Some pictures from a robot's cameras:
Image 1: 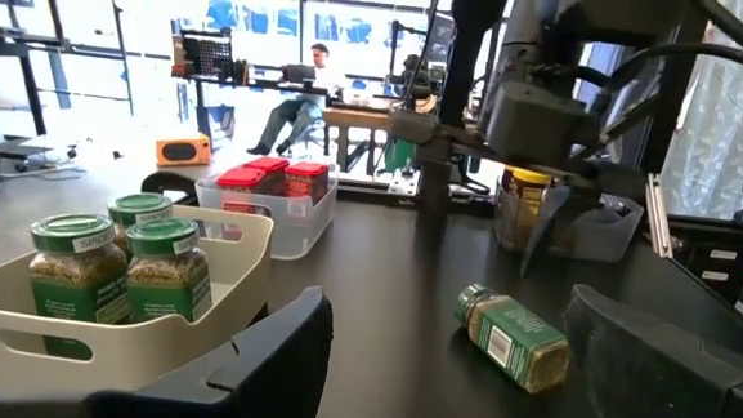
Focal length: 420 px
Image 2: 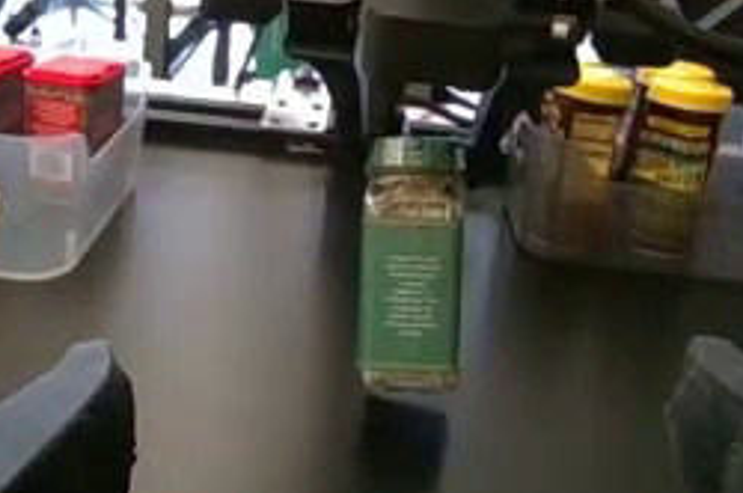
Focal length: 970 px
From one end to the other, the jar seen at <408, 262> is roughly 10.4 cm.
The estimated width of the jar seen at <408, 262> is 4.0 cm.
